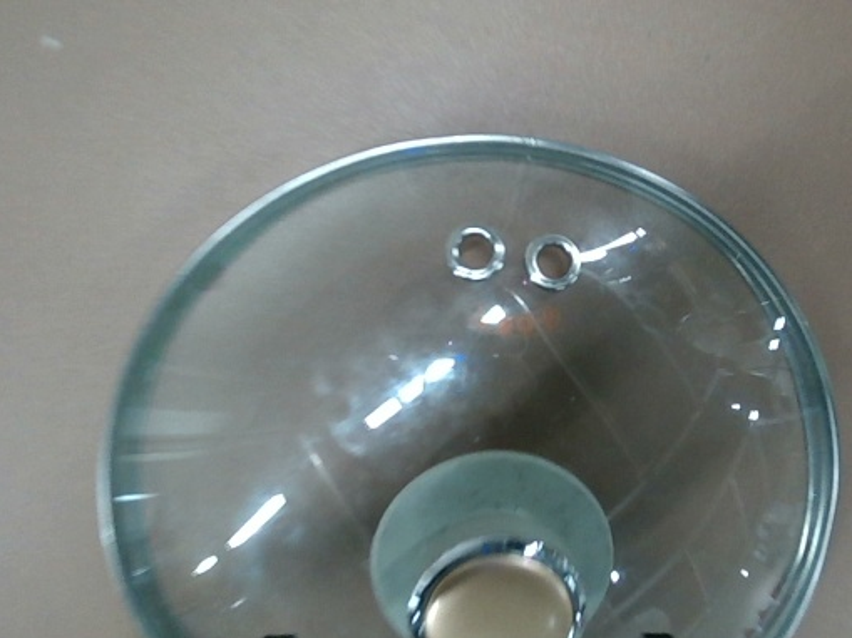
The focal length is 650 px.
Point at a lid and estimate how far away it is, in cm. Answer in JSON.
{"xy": [474, 414], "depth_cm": 20.7}
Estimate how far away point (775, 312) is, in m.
0.20
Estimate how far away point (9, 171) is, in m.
0.18
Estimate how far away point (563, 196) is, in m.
0.19
